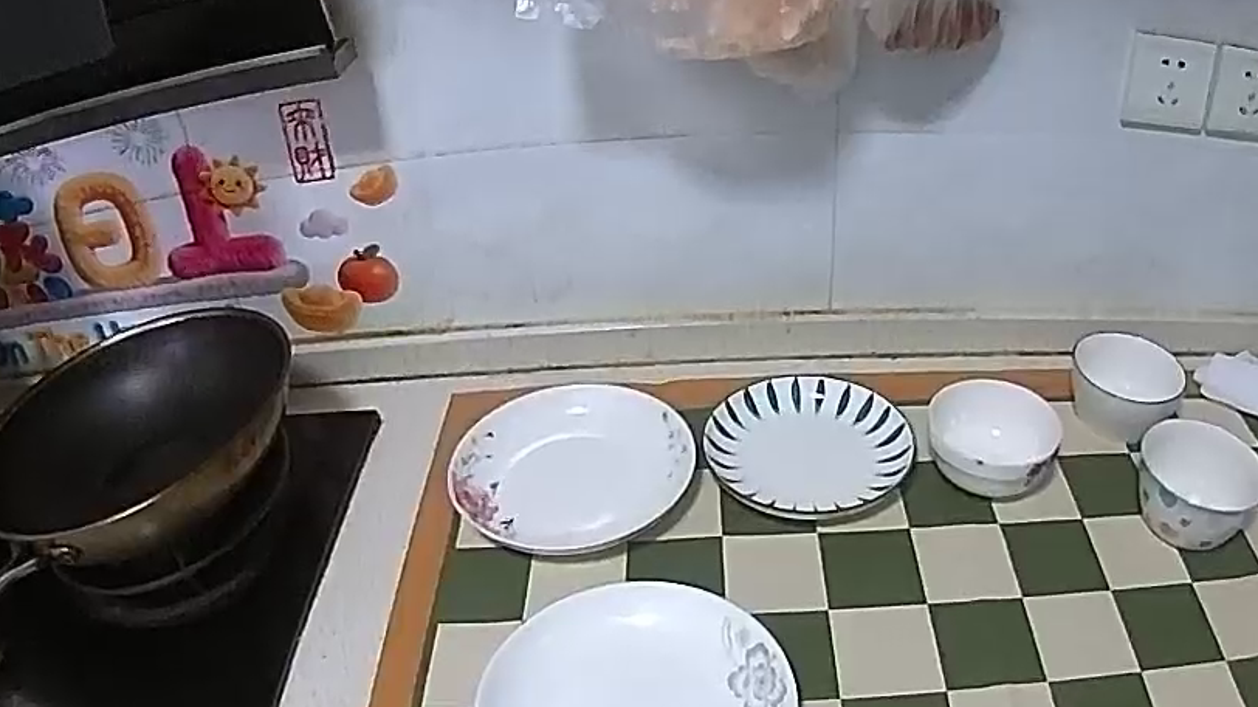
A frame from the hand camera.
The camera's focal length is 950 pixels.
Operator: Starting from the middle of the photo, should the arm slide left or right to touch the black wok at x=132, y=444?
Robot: left
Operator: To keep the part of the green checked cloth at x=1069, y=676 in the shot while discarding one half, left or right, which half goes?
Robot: left
